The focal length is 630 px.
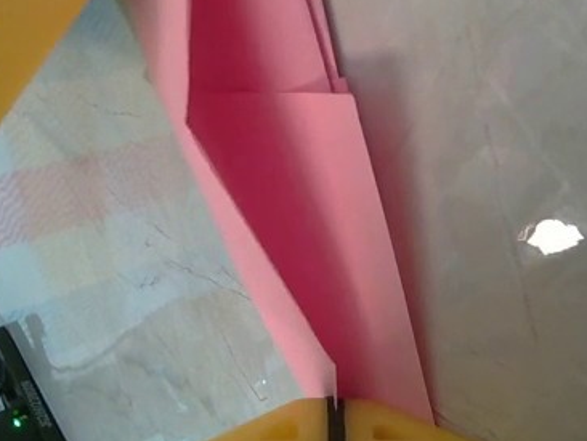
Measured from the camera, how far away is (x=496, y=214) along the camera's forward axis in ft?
0.20

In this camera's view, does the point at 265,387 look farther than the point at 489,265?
Yes

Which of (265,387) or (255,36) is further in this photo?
(265,387)

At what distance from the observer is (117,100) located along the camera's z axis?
0.14 meters

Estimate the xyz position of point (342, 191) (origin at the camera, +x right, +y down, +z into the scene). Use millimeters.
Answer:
(6, -4, 78)

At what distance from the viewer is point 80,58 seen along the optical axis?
0.502ft

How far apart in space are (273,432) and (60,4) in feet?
0.21

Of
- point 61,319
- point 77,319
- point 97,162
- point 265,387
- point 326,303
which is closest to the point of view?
point 326,303

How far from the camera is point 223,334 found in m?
0.13

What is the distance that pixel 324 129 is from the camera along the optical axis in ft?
0.25

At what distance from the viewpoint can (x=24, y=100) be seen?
216 mm

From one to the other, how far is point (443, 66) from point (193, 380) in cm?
11.6

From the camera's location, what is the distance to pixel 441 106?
6.4cm

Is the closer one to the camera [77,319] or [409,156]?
[409,156]

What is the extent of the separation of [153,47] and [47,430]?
0.37 metres

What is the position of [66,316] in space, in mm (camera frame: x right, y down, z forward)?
(-94, 40, 269)

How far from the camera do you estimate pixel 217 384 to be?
0.471 feet

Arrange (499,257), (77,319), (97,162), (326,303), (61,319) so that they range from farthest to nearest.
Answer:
(61,319) → (77,319) → (97,162) → (326,303) → (499,257)

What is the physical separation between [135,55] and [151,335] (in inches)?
3.19

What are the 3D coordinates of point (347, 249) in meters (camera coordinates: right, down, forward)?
(0.007, 0.004, 0.081)

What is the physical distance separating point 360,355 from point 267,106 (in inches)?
1.40

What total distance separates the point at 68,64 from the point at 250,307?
88 millimetres

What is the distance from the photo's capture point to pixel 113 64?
13.7 cm
